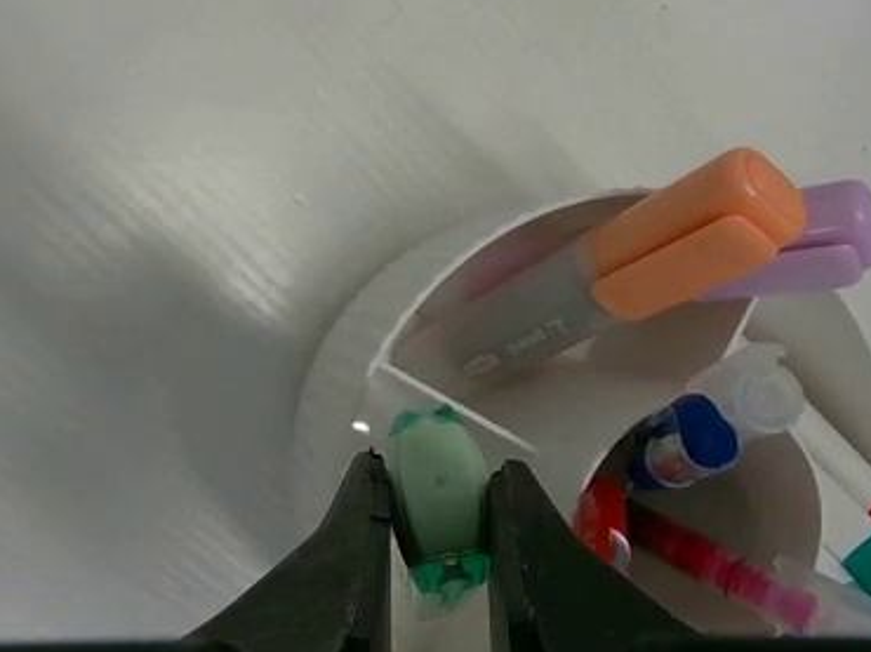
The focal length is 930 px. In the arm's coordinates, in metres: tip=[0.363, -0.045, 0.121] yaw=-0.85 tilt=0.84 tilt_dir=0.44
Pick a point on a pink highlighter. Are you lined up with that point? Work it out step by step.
Pink highlighter: at (839, 245)
Spot straight below the gripper: (444, 484)
Error right in the picture: about 0.091 m
Error up in the picture: about 0.040 m
Picture right, in the arm's axes = (cos(yaw), sin(yaw)) = (cos(-0.85), sin(-0.85)) = (0.660, -0.751)
Picture up, in the arm's axes = (-sin(yaw), cos(yaw)) = (0.751, 0.660)
Move = error right * picture right + error up * picture up = 0.091 * (0.660, -0.751) + 0.040 * (0.751, 0.660) = (0.090, -0.042) m
Goal = tip + move = (0.363, -0.045) + (0.090, -0.042) = (0.453, -0.087) m
Distance to move = sqrt(0.090^2 + (-0.042)^2) = 0.099 m
Lined up (within 0.02 m)? 0.099 >= 0.02, so no
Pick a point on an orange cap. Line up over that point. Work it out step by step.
Orange cap: at (740, 184)
Spot straight below the gripper: (444, 484)
Error right in the picture: about 0.060 m
Error up in the picture: about 0.050 m
Picture right, in the arm's axes = (cos(yaw), sin(yaw)) = (cos(-0.85), sin(-0.85)) = (0.660, -0.751)
Picture up, in the arm's axes = (-sin(yaw), cos(yaw)) = (0.751, 0.660)
Move = error right * picture right + error up * picture up = 0.060 * (0.660, -0.751) + 0.050 * (0.751, 0.660) = (0.077, -0.012) m
Goal = tip + move = (0.363, -0.045) + (0.077, -0.012) = (0.440, -0.057) m
Distance to move = sqrt(0.077^2 + (-0.012)^2) = 0.078 m
Lined up to begin with (within 0.02 m)? 0.078 >= 0.02, so no
